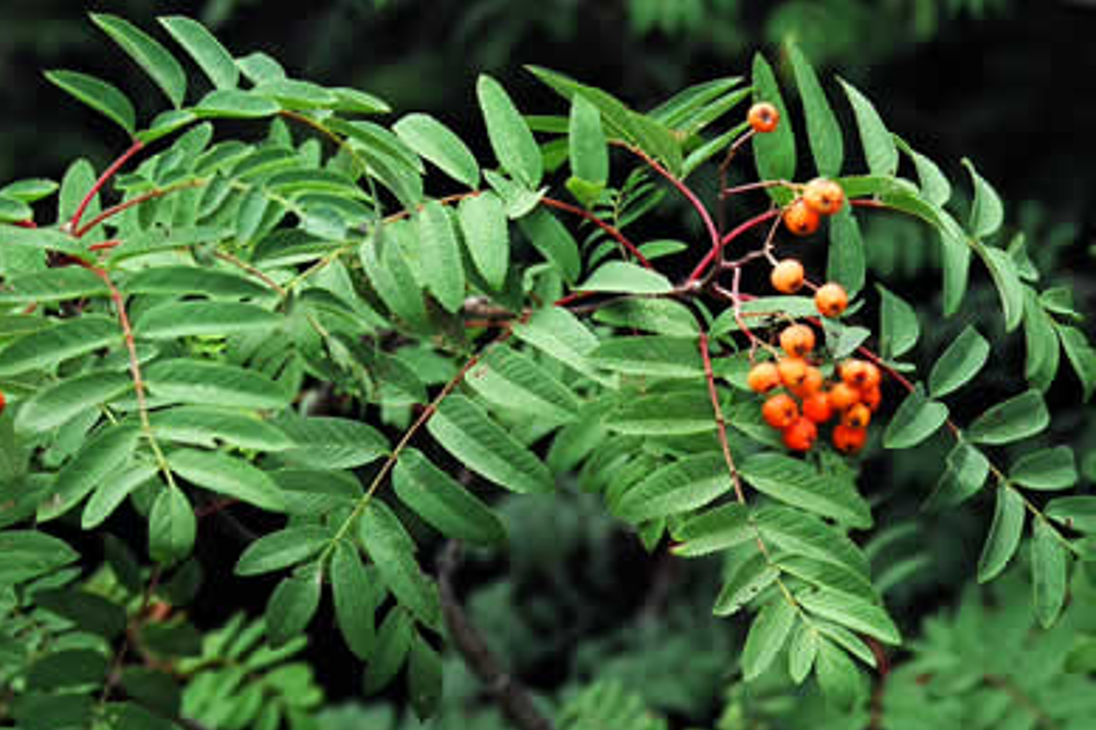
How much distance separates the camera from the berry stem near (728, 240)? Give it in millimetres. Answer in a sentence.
Measured from the camera, the berry stem near (728, 240) is 610 millimetres away.
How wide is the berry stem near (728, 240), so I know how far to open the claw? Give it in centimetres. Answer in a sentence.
The width across the berry stem near (728, 240) works out to 0.2 centimetres.
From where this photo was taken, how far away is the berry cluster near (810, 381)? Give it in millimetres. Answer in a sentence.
The z-distance from the camera to the berry cluster near (810, 381) is 594 millimetres.
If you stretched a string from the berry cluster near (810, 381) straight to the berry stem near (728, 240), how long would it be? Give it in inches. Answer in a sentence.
The distance separating the berry cluster near (810, 381) and the berry stem near (728, 240) is roughly 1.9 inches.
